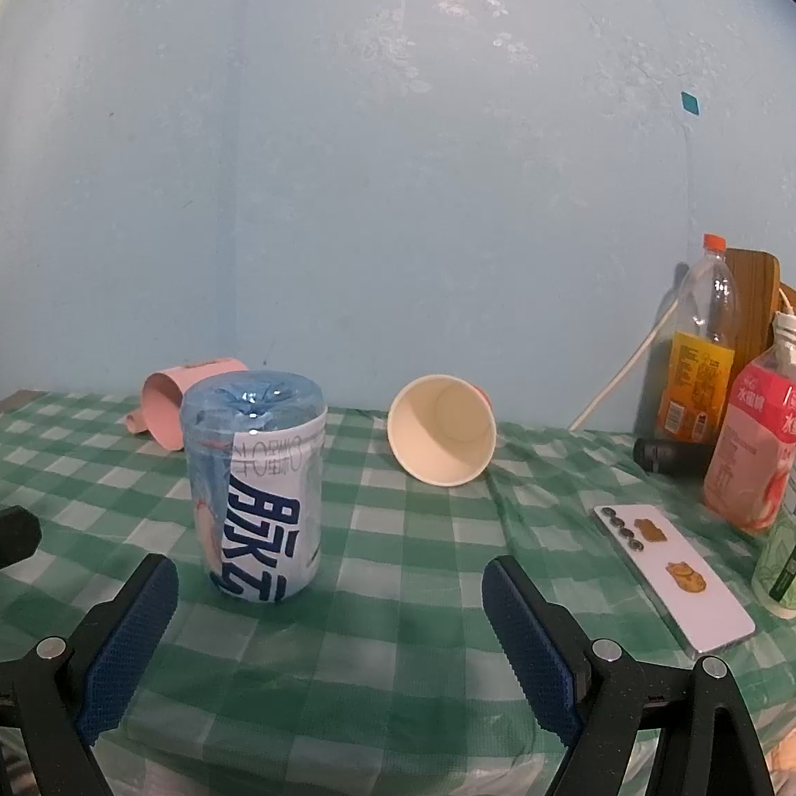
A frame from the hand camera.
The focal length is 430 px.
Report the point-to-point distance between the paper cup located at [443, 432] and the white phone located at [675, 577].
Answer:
23.1 cm.
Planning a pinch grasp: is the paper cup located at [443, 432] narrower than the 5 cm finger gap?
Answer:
Nope.
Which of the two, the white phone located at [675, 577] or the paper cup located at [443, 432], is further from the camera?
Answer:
The paper cup.
